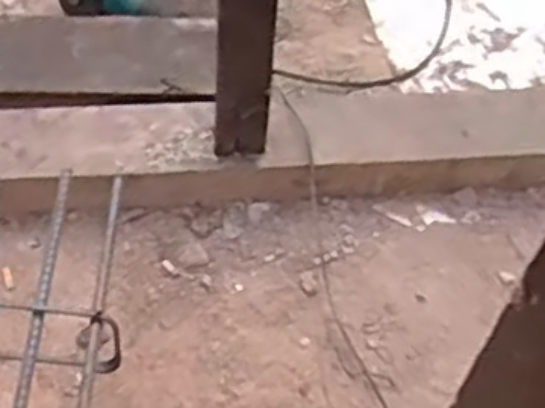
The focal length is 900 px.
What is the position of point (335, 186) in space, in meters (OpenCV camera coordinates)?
(0.079, -0.021, 1.207)

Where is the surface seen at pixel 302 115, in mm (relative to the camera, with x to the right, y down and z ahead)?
(35, -112, 1193)

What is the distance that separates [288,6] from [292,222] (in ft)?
1.572

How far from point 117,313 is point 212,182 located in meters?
0.217

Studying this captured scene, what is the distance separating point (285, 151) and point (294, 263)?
142 mm

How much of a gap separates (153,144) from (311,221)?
0.743ft

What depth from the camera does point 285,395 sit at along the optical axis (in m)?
1.038

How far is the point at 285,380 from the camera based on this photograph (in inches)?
41.39

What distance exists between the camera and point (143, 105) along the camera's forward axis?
120.7cm

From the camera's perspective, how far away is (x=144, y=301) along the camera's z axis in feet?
3.621

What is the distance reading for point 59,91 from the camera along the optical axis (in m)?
1.207

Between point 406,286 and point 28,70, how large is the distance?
578 mm

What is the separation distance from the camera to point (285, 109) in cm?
119.5

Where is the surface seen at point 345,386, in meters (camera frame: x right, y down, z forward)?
(0.084, 0.212, 1.053)

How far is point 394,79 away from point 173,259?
18.06 inches

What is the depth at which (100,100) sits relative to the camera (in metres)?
1.215

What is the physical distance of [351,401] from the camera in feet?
3.413

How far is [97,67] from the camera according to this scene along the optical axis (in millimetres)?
1240
